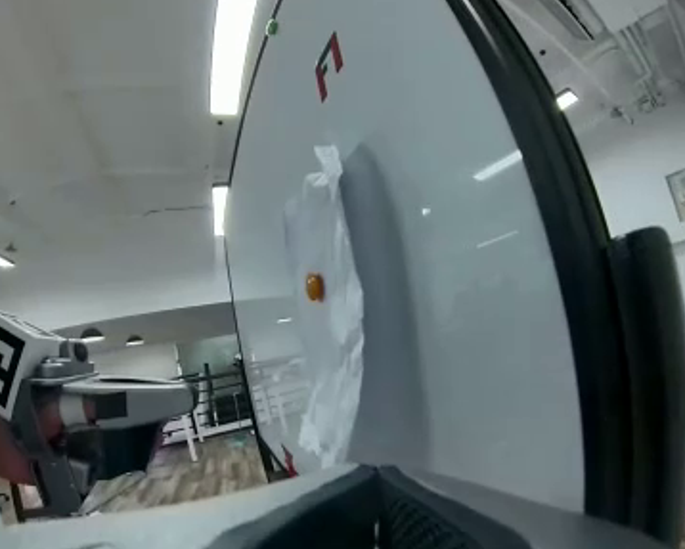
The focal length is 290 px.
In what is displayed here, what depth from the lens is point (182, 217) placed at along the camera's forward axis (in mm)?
4432

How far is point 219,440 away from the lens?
3.808 m

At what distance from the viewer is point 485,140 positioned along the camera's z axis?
0.119 meters

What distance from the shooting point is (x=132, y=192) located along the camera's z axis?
3.651 meters

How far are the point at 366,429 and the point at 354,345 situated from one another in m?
0.101

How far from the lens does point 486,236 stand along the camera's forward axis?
4.76 inches

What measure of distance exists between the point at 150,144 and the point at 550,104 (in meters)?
4.072

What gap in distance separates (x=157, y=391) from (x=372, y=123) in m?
0.255

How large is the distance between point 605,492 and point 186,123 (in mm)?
3861

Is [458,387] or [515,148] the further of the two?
[458,387]

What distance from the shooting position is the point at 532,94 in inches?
3.73

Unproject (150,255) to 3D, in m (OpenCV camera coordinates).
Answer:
(-2.991, -0.370, 4.209)

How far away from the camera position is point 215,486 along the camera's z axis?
226.9cm

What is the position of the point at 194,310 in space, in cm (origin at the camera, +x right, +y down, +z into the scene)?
(-245.6, 54.1, 456.5)

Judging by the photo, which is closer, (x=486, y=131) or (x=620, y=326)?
(x=620, y=326)

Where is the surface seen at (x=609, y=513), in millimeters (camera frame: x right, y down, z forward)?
(101, 89, 59)

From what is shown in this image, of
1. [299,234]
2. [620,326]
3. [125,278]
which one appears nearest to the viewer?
[620,326]

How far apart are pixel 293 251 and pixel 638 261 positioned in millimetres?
335

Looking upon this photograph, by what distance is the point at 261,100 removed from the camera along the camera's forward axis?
0.527 metres

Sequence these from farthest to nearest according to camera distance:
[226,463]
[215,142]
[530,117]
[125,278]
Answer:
[125,278] → [215,142] → [226,463] → [530,117]

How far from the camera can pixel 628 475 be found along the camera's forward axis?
5.5 cm

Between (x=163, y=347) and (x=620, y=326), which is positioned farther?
(x=163, y=347)

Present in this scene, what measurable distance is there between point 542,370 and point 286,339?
1.275 feet
